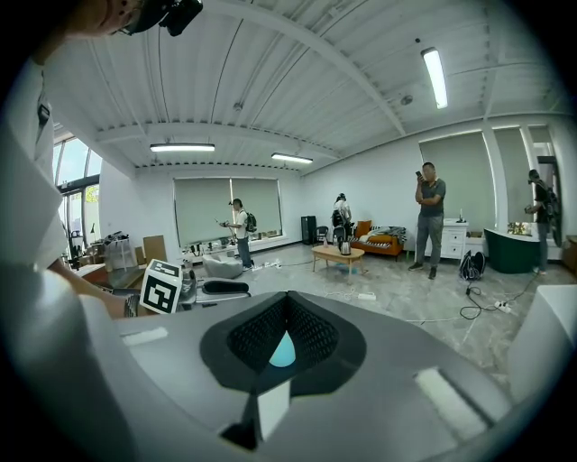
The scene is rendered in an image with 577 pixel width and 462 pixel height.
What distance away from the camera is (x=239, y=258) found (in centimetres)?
390.2

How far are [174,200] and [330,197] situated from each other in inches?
186.85

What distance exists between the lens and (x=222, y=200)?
12.954 ft

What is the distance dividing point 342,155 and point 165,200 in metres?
5.143

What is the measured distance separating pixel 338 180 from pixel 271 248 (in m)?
3.138

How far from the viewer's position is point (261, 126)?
221.0 centimetres

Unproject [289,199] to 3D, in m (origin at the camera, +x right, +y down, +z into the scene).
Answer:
(0.036, -1.012, 5.031)

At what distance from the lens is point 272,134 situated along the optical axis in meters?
2.467

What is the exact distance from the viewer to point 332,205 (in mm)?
4316

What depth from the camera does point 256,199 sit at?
177.30 inches

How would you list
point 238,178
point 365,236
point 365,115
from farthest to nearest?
point 238,178 > point 365,236 > point 365,115

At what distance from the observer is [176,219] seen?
3.222 metres

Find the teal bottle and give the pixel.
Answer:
[282, 351]

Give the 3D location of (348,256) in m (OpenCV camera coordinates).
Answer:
(0.892, 0.447, 1.924)

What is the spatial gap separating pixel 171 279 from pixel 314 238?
4696 mm

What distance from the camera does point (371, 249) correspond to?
9.072ft

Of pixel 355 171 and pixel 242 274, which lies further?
pixel 355 171

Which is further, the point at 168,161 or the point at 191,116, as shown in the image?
the point at 168,161
